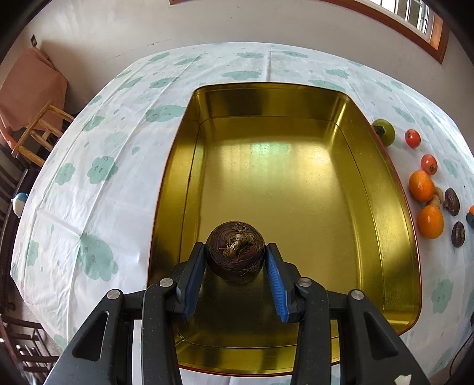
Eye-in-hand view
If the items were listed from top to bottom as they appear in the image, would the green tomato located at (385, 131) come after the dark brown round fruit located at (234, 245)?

no

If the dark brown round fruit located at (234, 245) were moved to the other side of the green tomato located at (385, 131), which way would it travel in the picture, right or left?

right

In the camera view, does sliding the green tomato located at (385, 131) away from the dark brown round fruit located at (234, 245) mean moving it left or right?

right

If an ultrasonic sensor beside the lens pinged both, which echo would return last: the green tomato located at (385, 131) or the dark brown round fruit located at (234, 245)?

the green tomato

